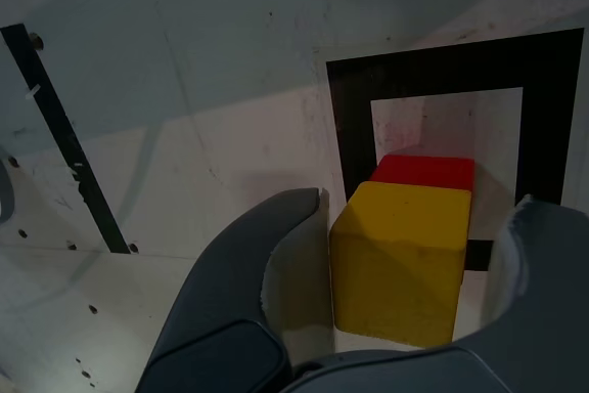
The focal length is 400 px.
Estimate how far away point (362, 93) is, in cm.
17.6
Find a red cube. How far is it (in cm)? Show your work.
Location: (424, 171)
Edges: (378, 165), (475, 175)
Apparent span = √((475 − 378)² + (175 − 165)²) = 98 px
Physical span ≈ 4.0 cm
Depth = focal length × physical span / apparent span = 400 × 4.0 / 98 = 16.3 cm
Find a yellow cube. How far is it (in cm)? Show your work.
Location: (404, 262)
Edges: (330, 257), (463, 270)
Apparent span = √((463 − 330)² + (270 − 257)²) = 134 px
Physical span ≈ 3.8 cm
Depth = focal length × physical span / apparent span = 400 × 3.8 / 134 = 11.3 cm
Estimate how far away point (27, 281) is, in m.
0.358
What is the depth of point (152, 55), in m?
0.201
